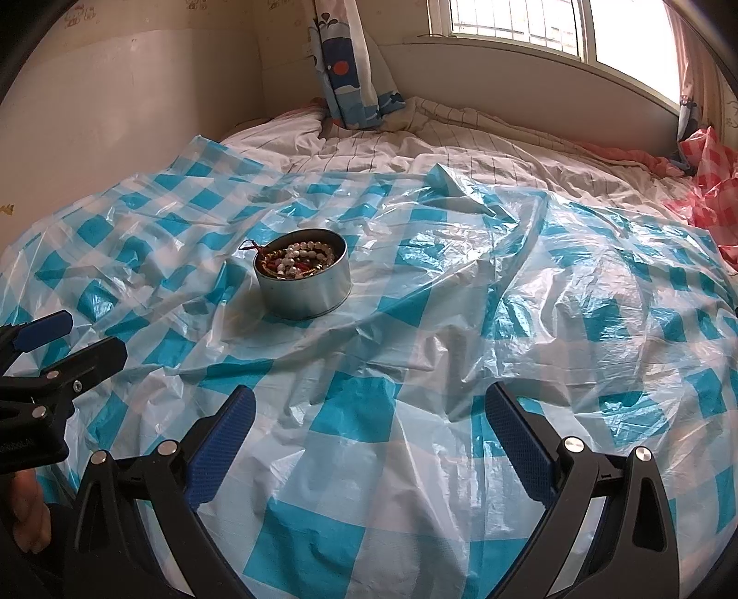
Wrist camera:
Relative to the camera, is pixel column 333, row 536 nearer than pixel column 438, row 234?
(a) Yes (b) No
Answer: a
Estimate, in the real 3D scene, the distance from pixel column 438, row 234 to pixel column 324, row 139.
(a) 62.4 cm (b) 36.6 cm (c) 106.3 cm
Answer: a
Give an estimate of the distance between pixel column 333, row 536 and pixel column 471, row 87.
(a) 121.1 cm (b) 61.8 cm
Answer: a
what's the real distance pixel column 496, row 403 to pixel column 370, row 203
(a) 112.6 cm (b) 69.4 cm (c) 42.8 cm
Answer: c
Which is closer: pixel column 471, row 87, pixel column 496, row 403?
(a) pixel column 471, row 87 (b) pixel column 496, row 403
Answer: b
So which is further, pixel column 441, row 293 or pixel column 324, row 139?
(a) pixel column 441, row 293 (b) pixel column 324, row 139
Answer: b
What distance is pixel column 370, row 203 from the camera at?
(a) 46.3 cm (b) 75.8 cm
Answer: a
